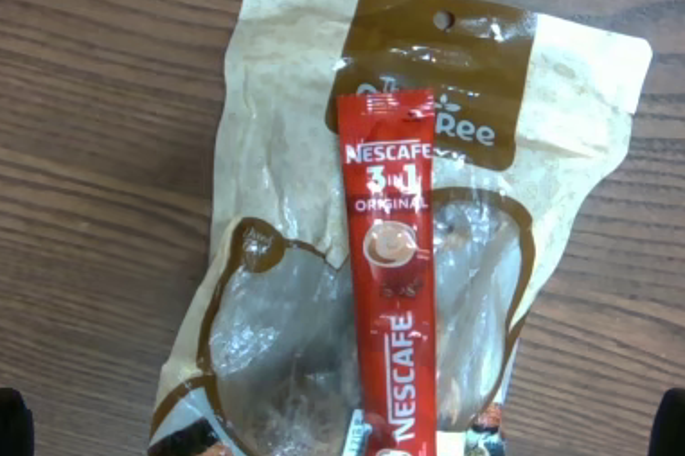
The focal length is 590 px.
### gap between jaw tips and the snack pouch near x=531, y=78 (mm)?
Approximately 167 millimetres.

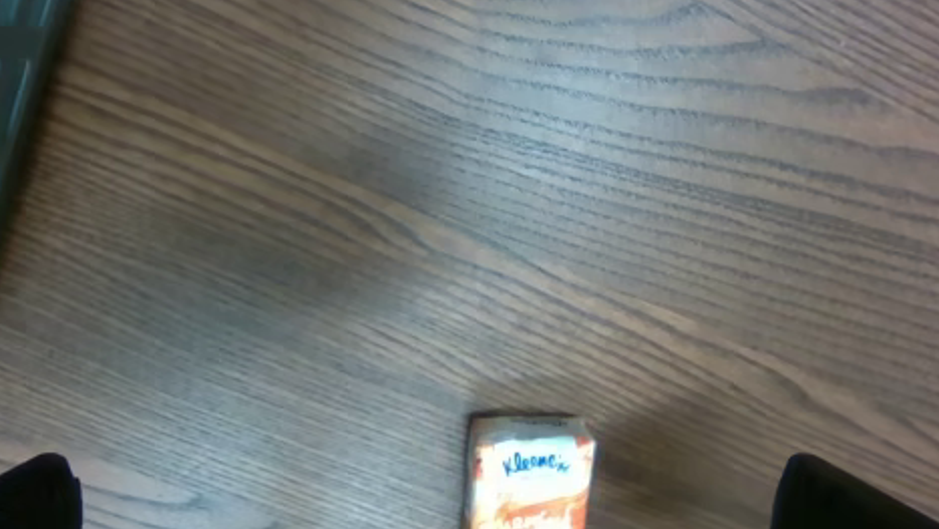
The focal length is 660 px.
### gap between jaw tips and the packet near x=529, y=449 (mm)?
Approximately 195 millimetres.

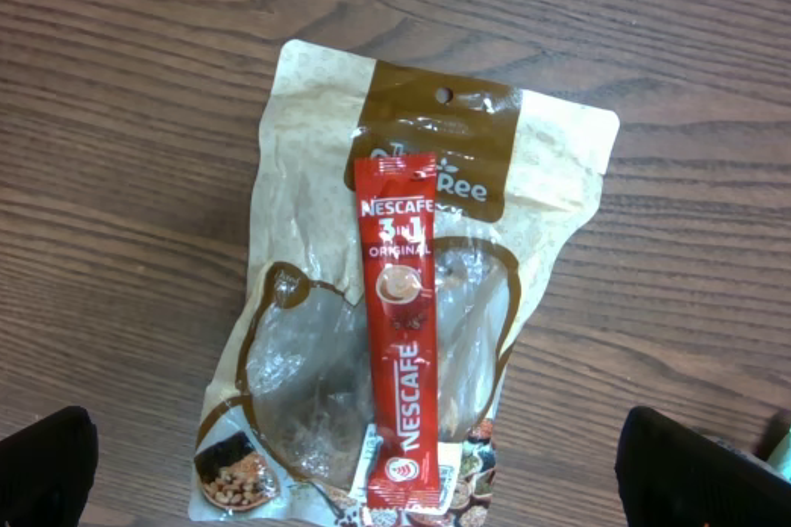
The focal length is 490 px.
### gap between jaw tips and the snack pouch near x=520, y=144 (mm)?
Approximately 167 millimetres.

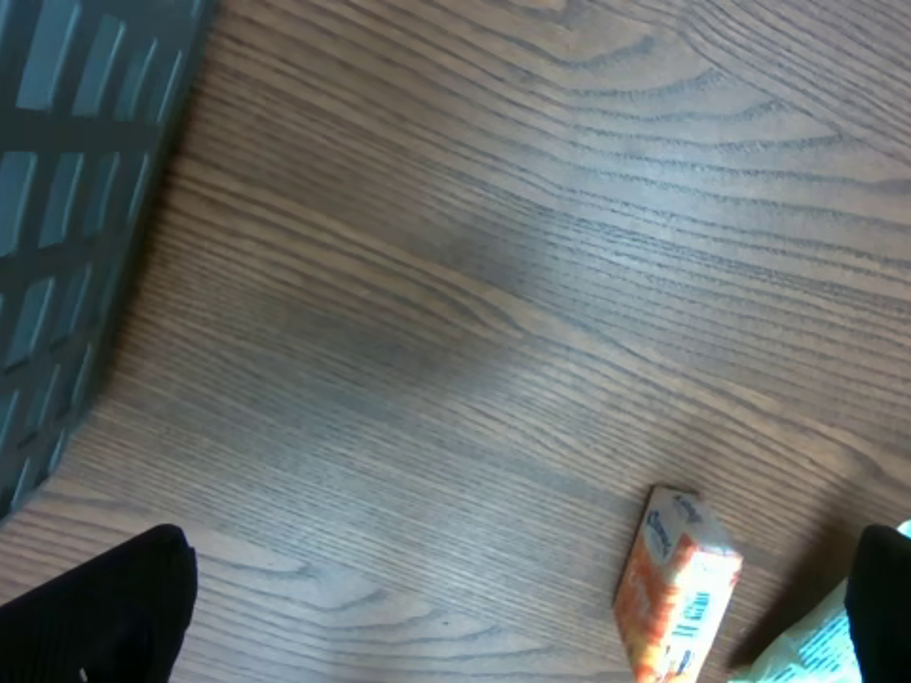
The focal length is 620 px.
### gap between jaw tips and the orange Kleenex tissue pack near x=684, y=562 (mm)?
Approximately 183 millimetres.

